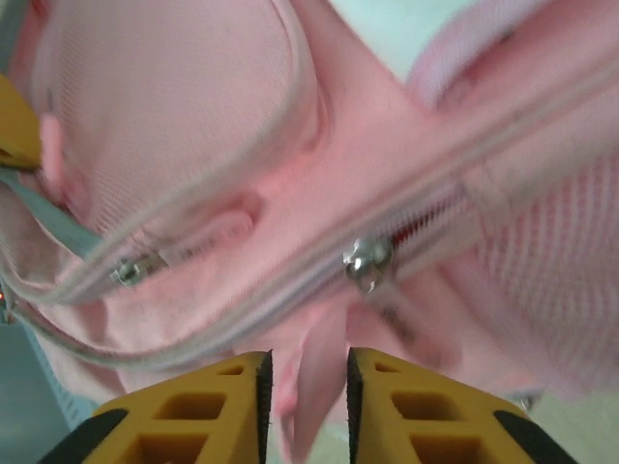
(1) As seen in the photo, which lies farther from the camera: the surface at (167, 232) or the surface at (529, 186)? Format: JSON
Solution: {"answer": "surface at (167, 232)"}
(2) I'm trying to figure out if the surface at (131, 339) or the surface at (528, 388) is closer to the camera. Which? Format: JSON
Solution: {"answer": "surface at (528, 388)"}
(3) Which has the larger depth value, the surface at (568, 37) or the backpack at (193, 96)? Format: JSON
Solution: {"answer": "backpack at (193, 96)"}
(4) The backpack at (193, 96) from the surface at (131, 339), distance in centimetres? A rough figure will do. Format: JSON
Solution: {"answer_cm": 9}
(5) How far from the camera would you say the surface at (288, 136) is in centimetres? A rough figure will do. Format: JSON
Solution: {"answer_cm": 12}
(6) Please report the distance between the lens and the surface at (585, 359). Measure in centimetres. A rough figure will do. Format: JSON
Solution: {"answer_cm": 11}
